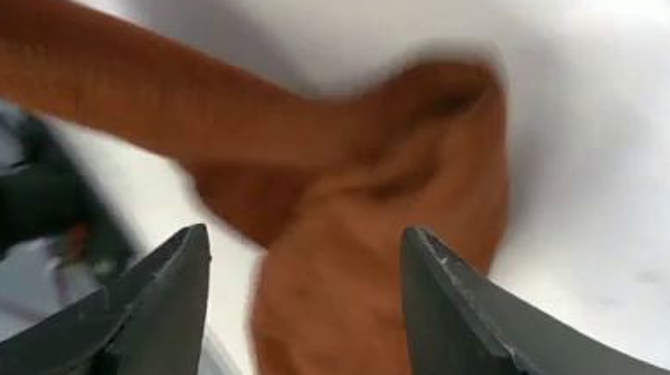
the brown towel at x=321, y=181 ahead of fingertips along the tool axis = 12.6cm.
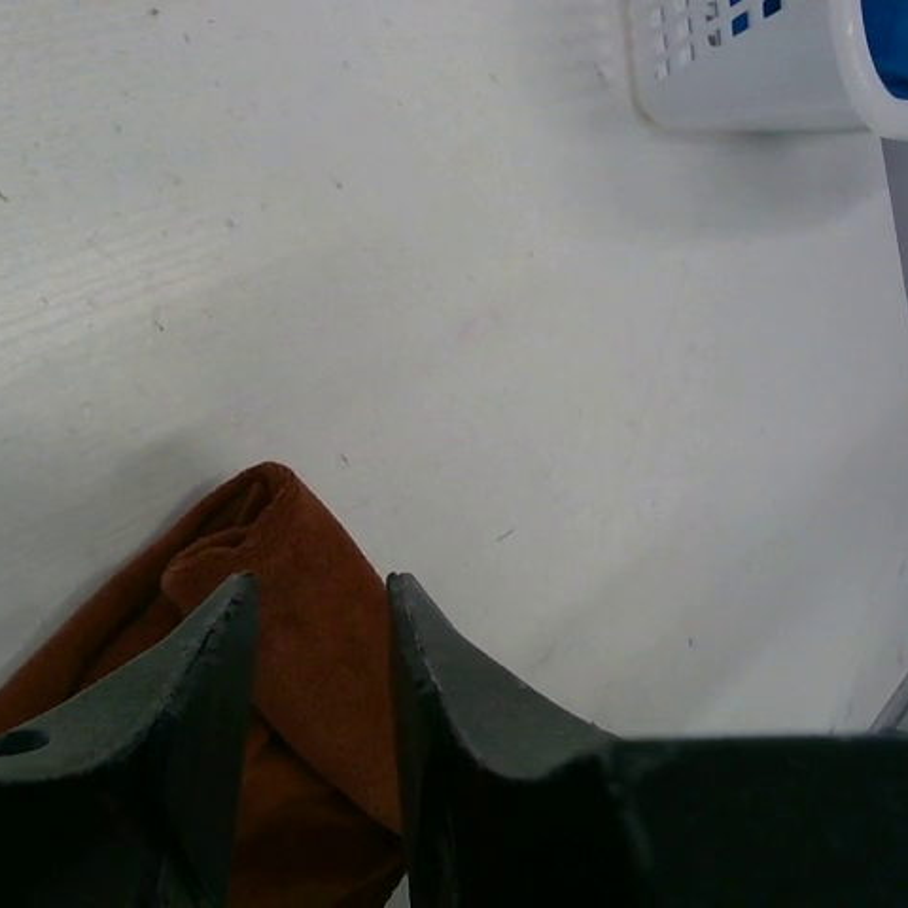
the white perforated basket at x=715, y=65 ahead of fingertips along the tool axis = 22.9cm.
